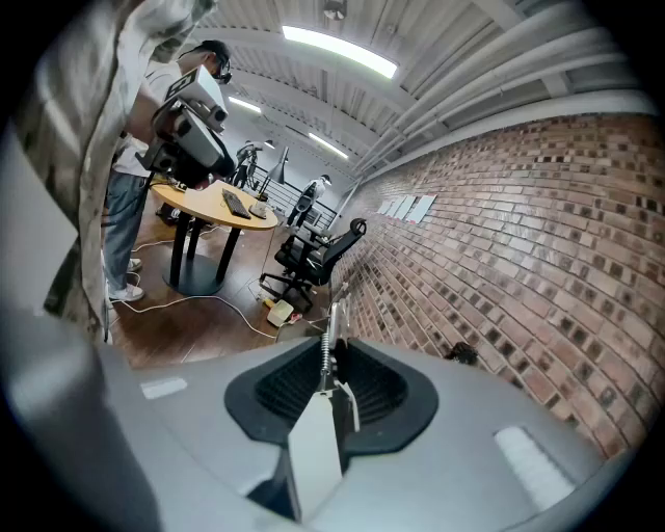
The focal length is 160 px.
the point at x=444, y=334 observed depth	0.6 meters
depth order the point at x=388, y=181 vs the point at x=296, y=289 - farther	The point at x=388, y=181
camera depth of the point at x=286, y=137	4.2 meters
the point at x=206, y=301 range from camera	1.0 meters
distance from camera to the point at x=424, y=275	0.9 meters
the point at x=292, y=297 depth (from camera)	1.7 meters
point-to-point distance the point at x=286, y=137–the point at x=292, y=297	5.2 meters
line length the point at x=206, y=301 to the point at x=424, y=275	1.6 meters
